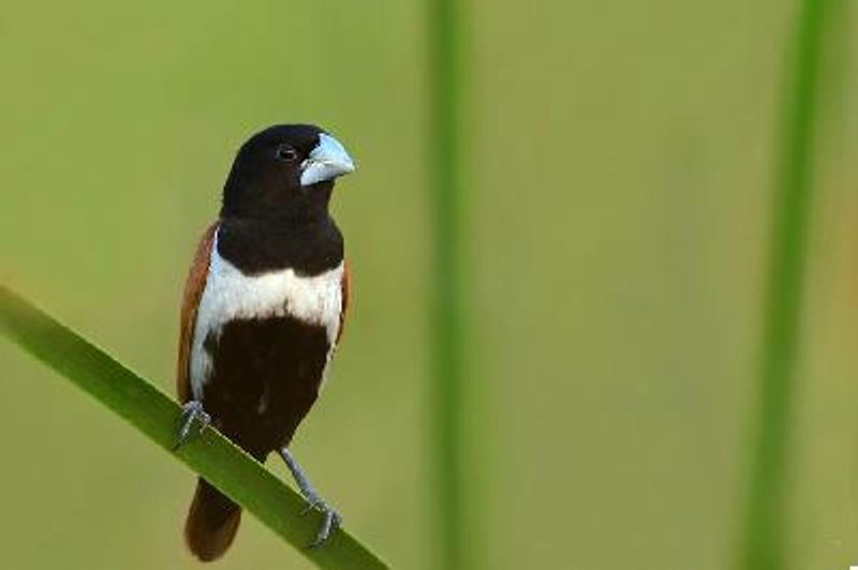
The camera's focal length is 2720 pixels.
Query: Estimate the physical length of the bird from the picture. Reply in plain English.
Result: I make the bird about 11.0 centimeters.
Query: teleop here, will the bird fit between the pads at 5 centimeters open? Yes or no?
Result: yes
Query: Camera distance of the bird? Reply in plain English.
Result: Somewhere near 67.3 centimeters.
